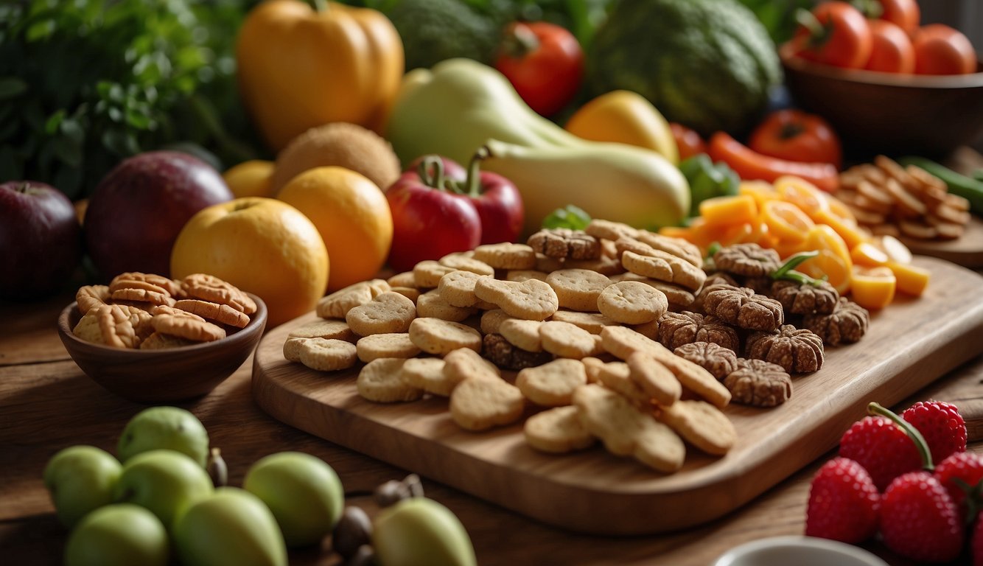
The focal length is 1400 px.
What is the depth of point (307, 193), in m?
0.784
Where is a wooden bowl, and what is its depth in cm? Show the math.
Position in the image: (162, 362)
Endpoints: (76, 362), (250, 353)
Size in pixels = sqrt((250 - 76)^2 + (362 - 353)^2) = 174 px
True size: about 8.0 cm
Distance = focal length * true size / size in pixels = 1400 * 8.0 / 174 = 64.4 cm
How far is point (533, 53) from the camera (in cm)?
102.8
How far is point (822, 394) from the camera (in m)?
0.640
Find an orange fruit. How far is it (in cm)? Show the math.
Position in the image: (258, 253)
Endpoints: (183, 228), (326, 279)
Size in pixels = sqrt((326 - 183)^2 + (279 - 228)^2) = 152 px
True size: about 7.9 cm
Distance = focal length * true size / size in pixels = 1400 * 7.9 / 152 = 72.8 cm
